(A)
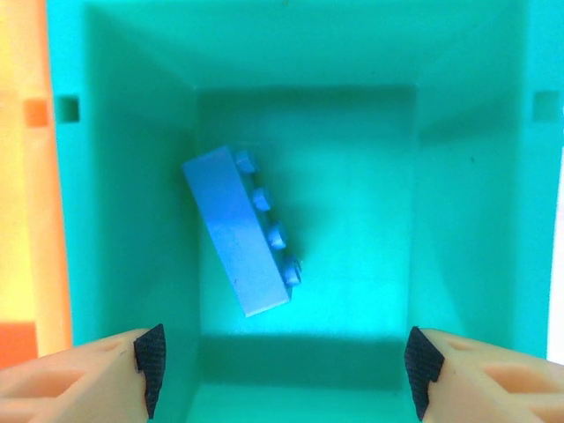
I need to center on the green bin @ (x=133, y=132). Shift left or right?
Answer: left
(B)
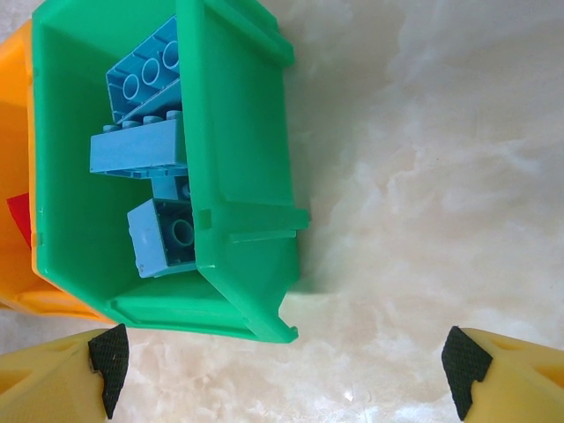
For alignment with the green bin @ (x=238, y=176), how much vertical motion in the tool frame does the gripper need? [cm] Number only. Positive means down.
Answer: -2.8
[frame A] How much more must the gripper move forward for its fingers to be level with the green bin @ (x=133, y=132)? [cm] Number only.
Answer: 3.6
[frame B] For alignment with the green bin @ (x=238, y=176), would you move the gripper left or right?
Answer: left
